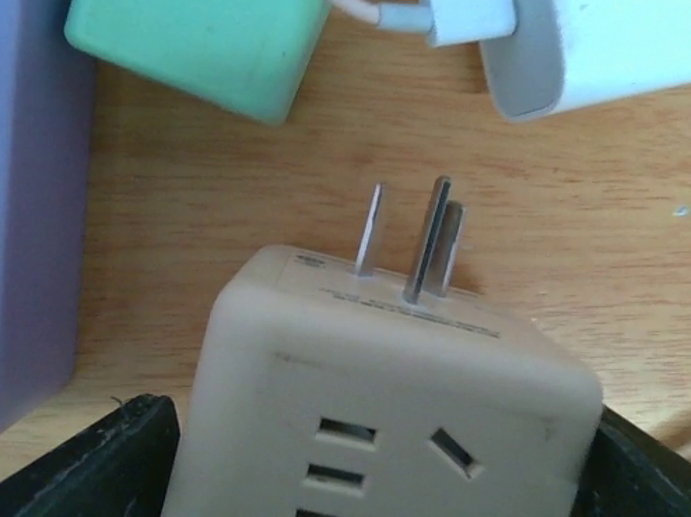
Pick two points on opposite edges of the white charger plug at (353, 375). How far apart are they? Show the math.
True span ≈ 5.5 cm
Edge pixels: (196, 375), (595, 375)
Span in the image = 595 - 196 = 399 px
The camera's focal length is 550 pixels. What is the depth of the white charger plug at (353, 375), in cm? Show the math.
Distance from the camera = focal length · true span / span in the image = 550 · 5.5 / 399 = 7.6 cm
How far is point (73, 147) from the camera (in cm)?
11.2
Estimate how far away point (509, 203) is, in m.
0.127
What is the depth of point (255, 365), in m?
0.070
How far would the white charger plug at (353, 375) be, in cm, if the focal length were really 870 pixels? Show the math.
Distance from the camera = focal length · true span / span in the image = 870 · 5.5 / 399 = 12.0 cm
